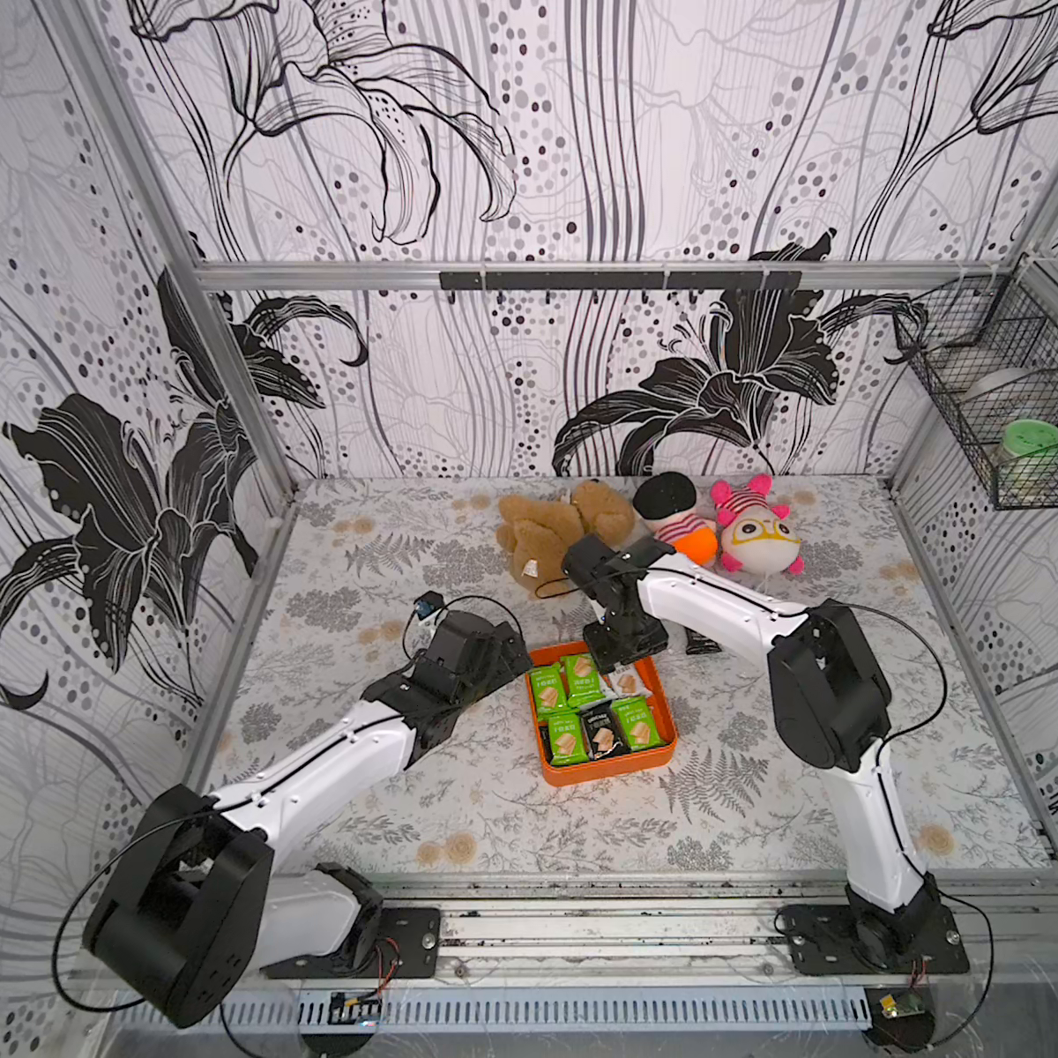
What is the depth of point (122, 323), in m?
0.814
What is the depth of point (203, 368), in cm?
100.3
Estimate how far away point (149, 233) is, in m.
0.862
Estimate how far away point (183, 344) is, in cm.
95.0
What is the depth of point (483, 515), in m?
1.189
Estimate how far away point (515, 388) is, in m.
1.121
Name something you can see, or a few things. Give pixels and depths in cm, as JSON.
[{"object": "green lidded cup", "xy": [1027, 473], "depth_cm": 83.3}, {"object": "aluminium front rail", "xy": [597, 926], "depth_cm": 76.8}]
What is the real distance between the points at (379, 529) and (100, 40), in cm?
72.9
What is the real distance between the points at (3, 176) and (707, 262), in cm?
82.9
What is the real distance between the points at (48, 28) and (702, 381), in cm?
94.0
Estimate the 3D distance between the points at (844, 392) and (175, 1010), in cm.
117.8
